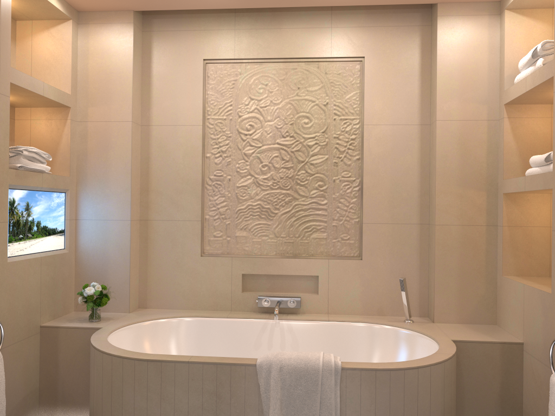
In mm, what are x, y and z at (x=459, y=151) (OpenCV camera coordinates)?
(1107, -342, 2927)

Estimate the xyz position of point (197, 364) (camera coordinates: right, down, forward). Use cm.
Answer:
(-36, 70, 214)

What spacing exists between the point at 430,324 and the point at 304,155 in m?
1.32

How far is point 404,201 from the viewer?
3103 mm

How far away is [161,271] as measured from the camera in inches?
128

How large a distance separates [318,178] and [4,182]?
1.81 m

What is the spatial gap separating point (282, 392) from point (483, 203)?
1706 millimetres

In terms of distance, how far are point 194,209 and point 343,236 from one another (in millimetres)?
1008

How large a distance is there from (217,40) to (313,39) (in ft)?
2.10

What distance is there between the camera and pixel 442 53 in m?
2.94

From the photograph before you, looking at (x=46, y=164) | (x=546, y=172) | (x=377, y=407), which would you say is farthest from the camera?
(x=46, y=164)

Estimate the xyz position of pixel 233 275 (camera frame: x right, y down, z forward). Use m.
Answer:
(-0.29, 0.45, 3.20)

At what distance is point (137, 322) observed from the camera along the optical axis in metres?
2.89

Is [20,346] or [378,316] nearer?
[20,346]

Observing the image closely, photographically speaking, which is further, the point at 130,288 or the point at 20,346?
the point at 130,288

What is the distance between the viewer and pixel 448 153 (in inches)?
115

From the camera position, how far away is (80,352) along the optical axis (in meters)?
2.73

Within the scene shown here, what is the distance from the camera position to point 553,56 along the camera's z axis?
2.42 metres

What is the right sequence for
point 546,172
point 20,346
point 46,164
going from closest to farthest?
point 546,172
point 20,346
point 46,164

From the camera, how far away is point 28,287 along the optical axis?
265 cm

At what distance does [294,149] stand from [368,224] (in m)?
0.69

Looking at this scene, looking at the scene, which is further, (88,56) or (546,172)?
(88,56)

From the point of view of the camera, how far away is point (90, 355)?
2.47 metres
